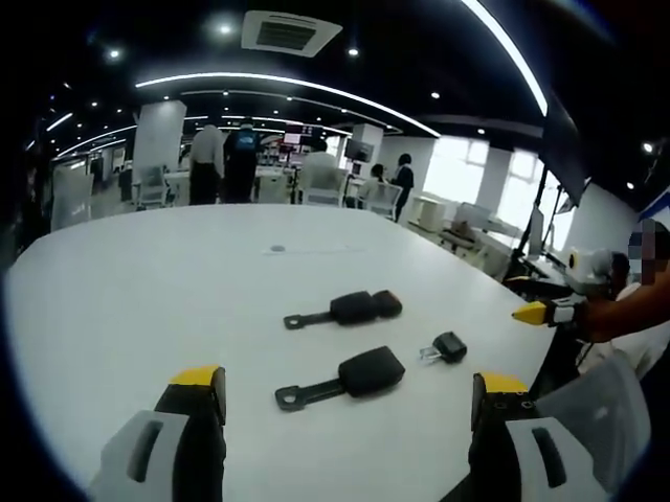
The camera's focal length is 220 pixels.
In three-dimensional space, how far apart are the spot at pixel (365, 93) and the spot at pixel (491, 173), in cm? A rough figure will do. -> 337 cm
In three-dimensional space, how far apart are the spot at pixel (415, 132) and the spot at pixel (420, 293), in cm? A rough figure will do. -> 667 cm
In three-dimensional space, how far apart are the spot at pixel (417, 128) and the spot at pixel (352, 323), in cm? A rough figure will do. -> 668 cm
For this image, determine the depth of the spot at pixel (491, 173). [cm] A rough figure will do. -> 387 cm
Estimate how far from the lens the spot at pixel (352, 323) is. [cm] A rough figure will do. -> 37 cm
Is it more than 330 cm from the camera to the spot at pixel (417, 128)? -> yes
